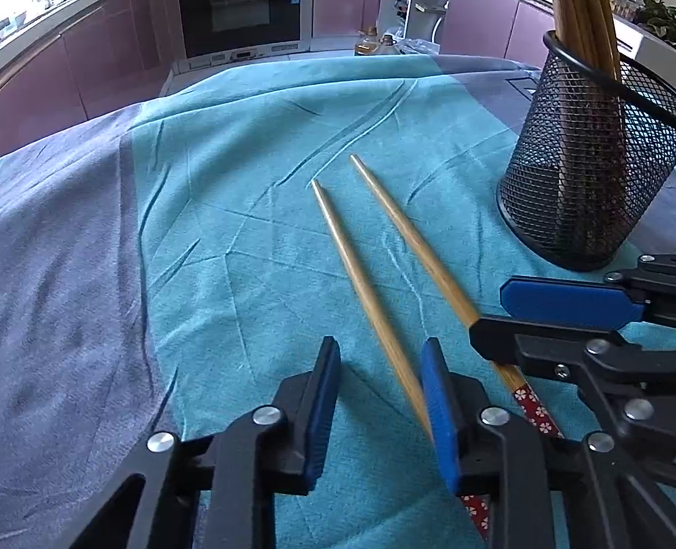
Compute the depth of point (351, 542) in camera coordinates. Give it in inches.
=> 3.5
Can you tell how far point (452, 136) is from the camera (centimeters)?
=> 21.2
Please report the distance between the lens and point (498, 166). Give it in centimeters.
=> 19.5
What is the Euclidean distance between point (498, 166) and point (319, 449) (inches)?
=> 7.4
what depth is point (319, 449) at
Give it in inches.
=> 3.2
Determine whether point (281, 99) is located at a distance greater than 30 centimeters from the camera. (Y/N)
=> N
